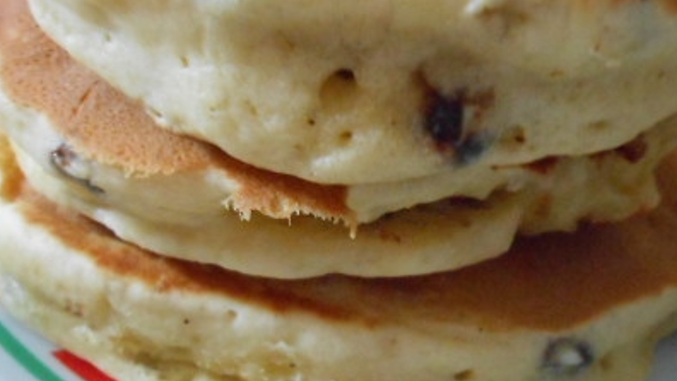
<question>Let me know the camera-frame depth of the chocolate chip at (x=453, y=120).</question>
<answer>7.0 inches</answer>
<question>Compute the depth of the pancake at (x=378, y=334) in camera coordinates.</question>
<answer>7.6 inches</answer>
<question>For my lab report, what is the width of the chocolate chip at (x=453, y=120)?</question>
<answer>0.3 inches</answer>
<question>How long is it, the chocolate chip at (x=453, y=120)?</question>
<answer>0.5 inches</answer>
